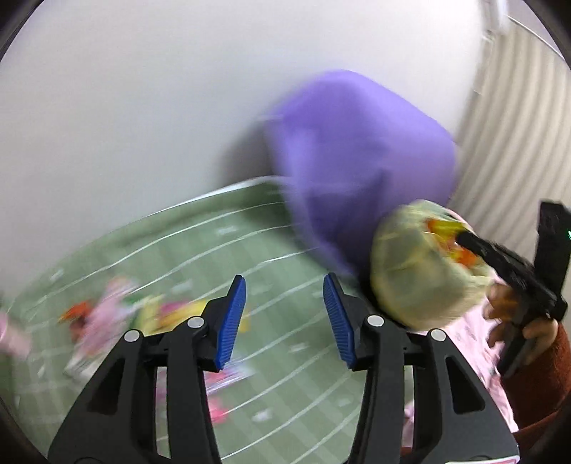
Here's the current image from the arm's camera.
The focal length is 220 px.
How far away from the viewer does the spot at pixel (402, 72) sit?
1: 796 mm 2: 420 mm
-> 2
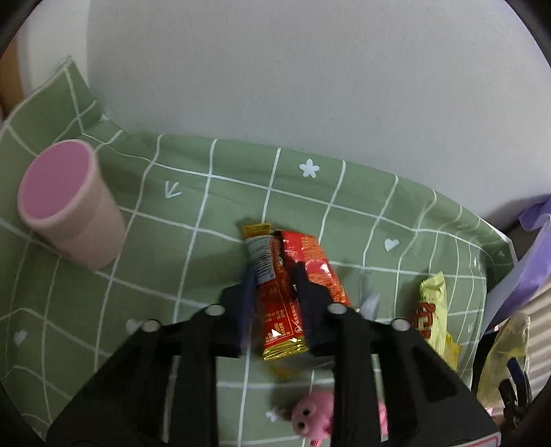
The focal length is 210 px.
How far away from the viewer does the spot at pixel (292, 94) sit?
1: 78 mm 2: 116 mm 3: 255 mm 4: 172 mm
-> 2
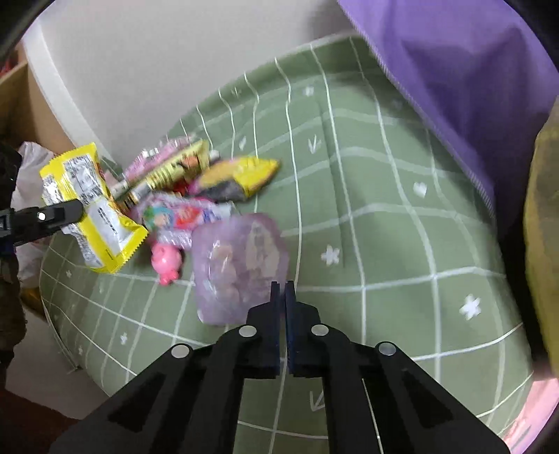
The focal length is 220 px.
How far away from the viewer does the spot at pixel (436, 231) sit?
1: 220 mm 2: 120 mm 3: 65 mm 4: 406 mm
-> 2
